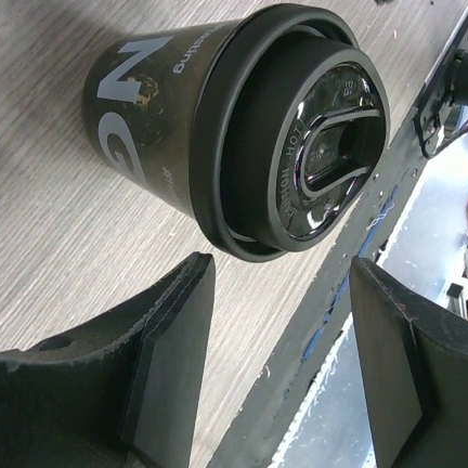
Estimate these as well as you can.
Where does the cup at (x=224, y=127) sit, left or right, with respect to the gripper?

left

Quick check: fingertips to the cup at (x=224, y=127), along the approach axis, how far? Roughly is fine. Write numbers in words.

one centimetre

